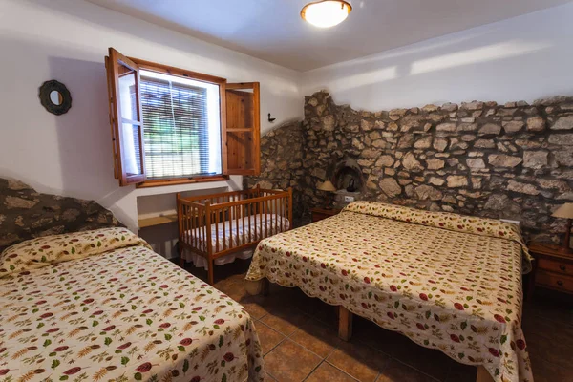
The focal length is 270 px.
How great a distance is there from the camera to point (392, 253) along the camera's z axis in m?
2.05

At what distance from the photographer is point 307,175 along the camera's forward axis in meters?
4.37

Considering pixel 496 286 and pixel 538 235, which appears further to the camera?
pixel 538 235

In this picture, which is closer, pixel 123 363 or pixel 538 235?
pixel 123 363

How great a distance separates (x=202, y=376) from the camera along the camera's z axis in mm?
1111

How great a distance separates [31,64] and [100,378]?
2387 millimetres

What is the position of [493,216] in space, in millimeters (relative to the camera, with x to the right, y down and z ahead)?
(2163, 265, 2787)

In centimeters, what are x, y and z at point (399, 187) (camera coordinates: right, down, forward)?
(145, -4, 341)

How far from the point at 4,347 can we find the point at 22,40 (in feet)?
7.13

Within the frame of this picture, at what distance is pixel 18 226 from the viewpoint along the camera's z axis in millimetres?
2051

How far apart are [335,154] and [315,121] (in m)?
0.63

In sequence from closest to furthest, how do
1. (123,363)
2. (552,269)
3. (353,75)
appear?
(123,363) → (552,269) → (353,75)

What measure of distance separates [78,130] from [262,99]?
2195 millimetres

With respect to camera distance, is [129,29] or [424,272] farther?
[129,29]

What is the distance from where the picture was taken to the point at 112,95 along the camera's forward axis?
2148 millimetres

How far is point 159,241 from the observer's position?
3057mm

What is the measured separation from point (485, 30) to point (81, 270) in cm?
414

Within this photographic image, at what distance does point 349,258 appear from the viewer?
1950 mm

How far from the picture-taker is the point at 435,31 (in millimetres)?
2859

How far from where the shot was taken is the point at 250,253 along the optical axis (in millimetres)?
3047

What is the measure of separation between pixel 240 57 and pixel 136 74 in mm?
1413

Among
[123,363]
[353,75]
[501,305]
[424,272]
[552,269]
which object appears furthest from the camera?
[353,75]

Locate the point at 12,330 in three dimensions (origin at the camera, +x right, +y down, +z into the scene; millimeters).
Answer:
(-1229, 628, 1196)
